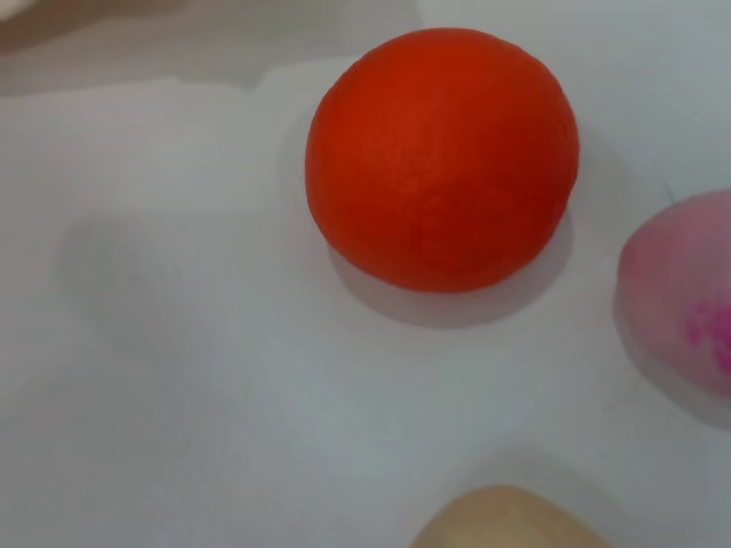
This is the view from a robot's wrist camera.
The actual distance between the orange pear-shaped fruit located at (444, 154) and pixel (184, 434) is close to 11.6 centimeters.
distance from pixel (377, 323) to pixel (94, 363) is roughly 9.0 centimeters
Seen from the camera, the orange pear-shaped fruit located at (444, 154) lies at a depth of 17.8 centimeters.
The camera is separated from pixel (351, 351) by 22.0 centimeters.
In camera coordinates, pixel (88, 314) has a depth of 22.6 centimeters.
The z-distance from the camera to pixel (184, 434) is 21.3 centimeters.
